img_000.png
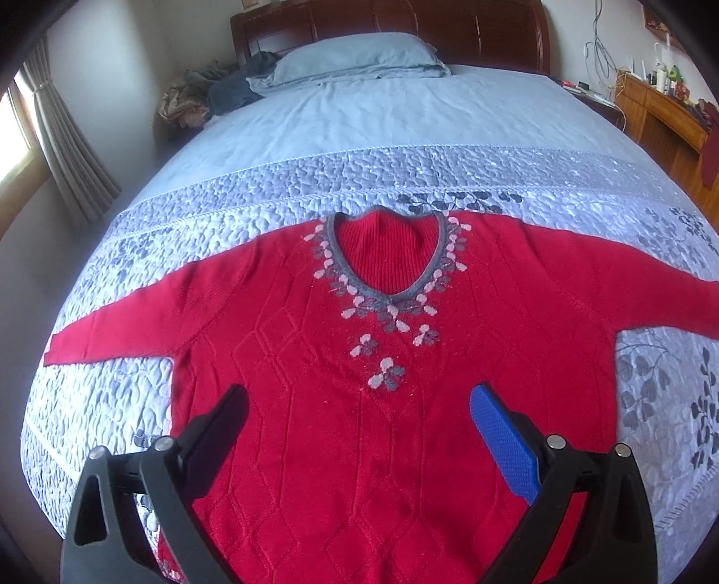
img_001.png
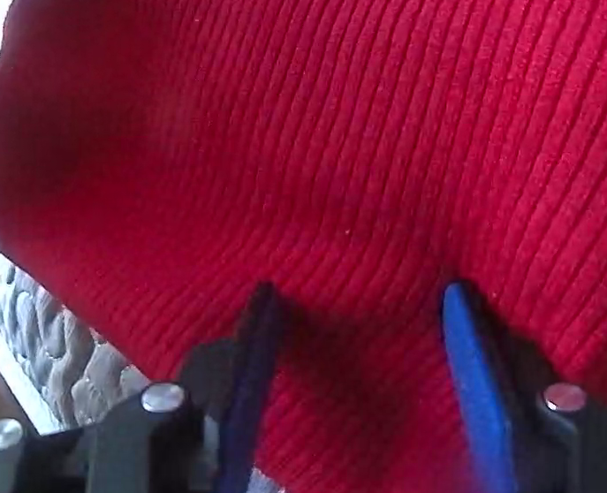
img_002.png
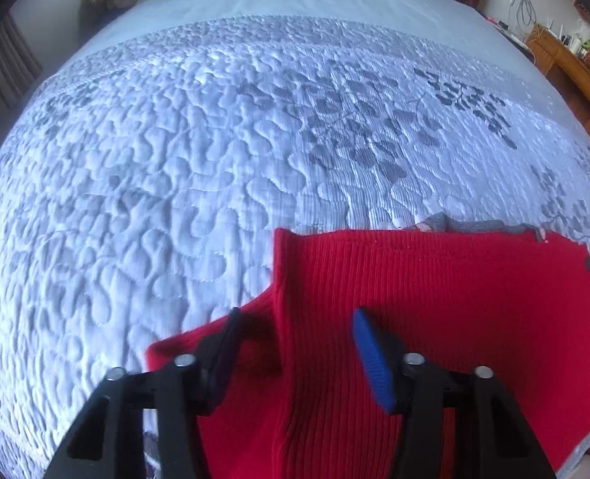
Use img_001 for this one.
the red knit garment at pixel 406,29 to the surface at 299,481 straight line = 10.8 cm
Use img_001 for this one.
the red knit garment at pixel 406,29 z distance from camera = 11.2 cm
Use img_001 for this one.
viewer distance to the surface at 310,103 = 12.4 cm
